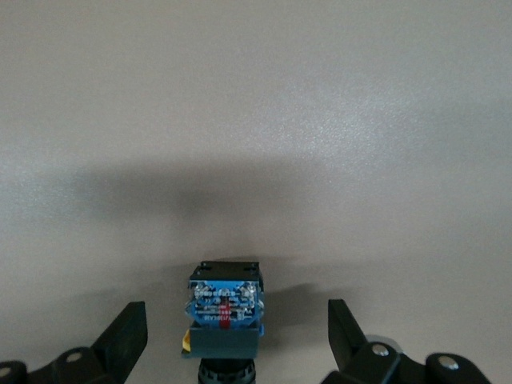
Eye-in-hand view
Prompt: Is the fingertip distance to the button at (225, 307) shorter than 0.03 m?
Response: Yep

